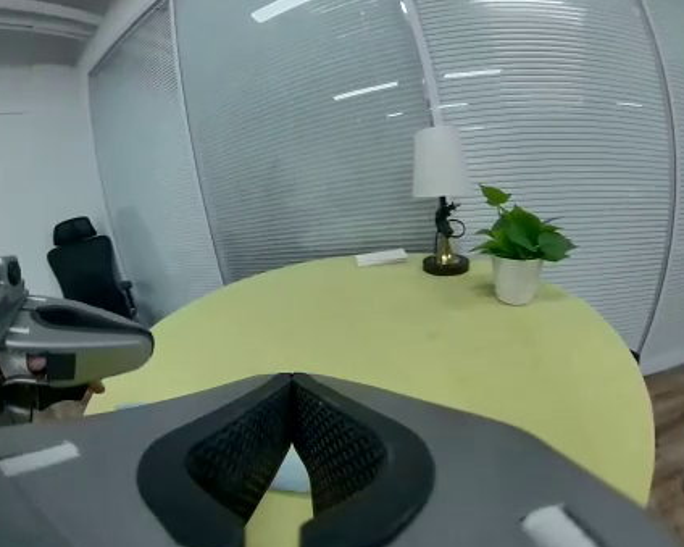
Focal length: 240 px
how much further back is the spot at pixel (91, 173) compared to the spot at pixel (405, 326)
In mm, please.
717 millimeters
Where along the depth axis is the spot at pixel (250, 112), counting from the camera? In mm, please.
845 millimeters
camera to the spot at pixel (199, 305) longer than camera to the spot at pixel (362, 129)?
No
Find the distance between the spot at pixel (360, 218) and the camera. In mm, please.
924 millimeters
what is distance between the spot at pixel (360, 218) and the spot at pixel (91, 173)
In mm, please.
2068 millimeters
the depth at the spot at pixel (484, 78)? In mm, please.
637 millimeters
